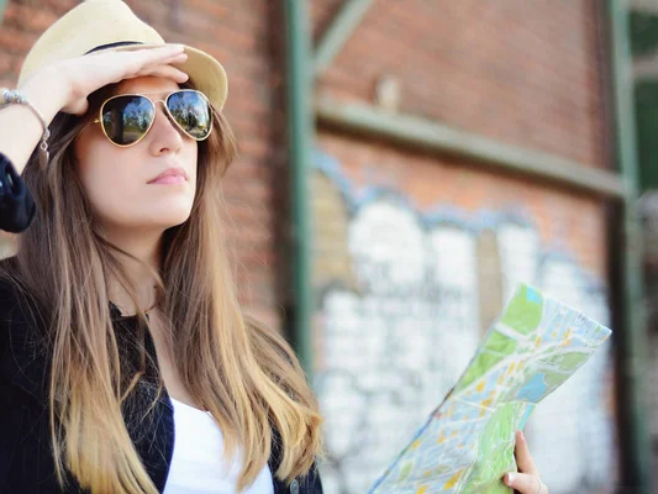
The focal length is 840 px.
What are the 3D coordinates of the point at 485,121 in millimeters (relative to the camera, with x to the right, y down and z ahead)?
(1064, -851, 5724)

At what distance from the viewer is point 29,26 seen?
307 centimetres

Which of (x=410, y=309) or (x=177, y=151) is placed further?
(x=410, y=309)

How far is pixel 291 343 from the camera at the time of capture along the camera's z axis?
3869 mm

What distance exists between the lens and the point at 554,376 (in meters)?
1.60

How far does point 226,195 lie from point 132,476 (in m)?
2.37

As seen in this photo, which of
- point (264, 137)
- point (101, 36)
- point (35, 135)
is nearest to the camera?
point (35, 135)

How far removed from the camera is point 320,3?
453 cm

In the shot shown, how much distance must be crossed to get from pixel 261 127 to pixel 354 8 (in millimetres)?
1099

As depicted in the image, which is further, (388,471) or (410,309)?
(410,309)

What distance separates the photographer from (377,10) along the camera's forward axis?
4.89m

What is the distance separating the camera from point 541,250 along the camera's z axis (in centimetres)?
633

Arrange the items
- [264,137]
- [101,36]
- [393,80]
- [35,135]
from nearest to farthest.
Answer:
[35,135]
[101,36]
[264,137]
[393,80]

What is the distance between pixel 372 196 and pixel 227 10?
1371 millimetres

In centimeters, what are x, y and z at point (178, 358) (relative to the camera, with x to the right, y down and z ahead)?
(-30, 23, 169)

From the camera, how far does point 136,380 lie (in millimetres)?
1524

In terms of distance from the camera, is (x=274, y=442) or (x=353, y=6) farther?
(x=353, y=6)

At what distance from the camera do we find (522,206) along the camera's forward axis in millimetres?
6128

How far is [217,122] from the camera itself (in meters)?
1.81

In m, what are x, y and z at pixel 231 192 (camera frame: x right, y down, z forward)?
(-0.43, -0.24, 3.72)

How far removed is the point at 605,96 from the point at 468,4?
2106 millimetres

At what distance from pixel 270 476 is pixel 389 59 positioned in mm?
3684

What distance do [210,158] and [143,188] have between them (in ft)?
0.93
